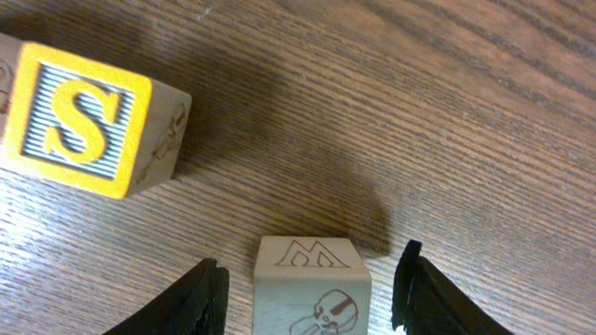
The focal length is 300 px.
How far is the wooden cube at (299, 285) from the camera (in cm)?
7.7
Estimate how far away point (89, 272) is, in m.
0.106
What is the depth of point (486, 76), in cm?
10.5
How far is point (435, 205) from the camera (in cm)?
10.8
